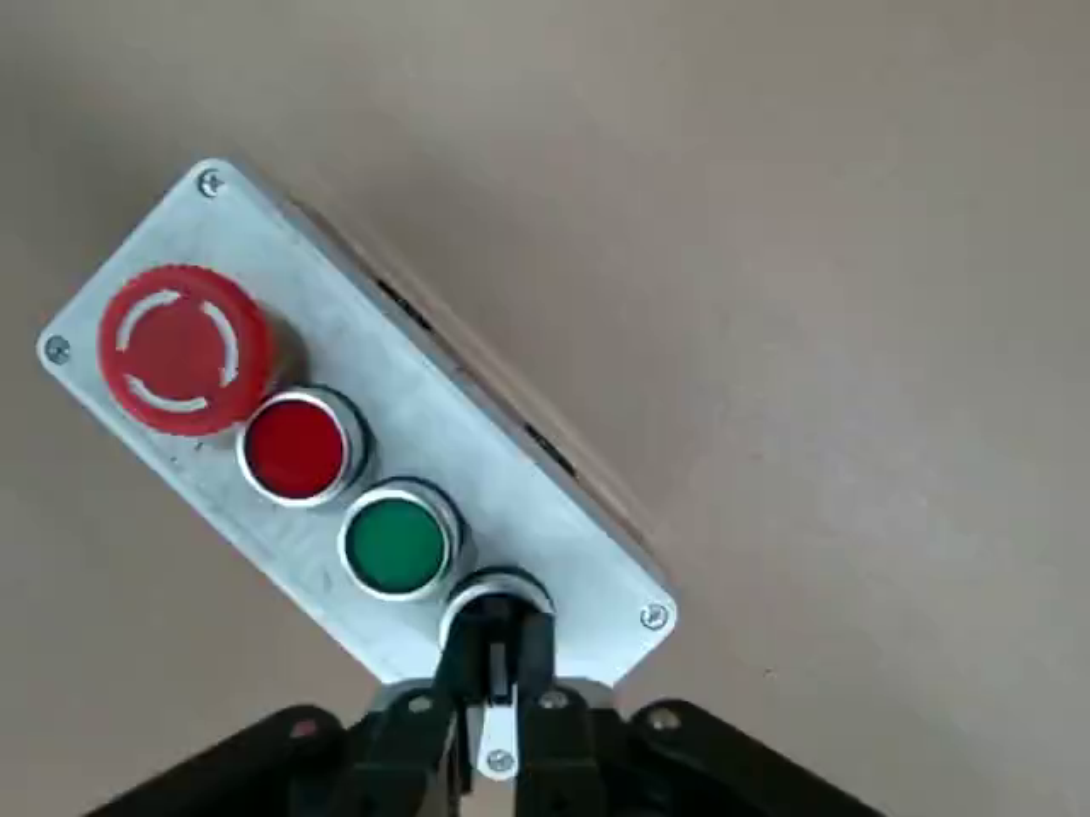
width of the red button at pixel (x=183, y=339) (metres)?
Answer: 0.038
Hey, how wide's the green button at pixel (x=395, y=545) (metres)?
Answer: 0.024
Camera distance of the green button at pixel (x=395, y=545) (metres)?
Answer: 0.157
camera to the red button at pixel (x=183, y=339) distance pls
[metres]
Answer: 0.145
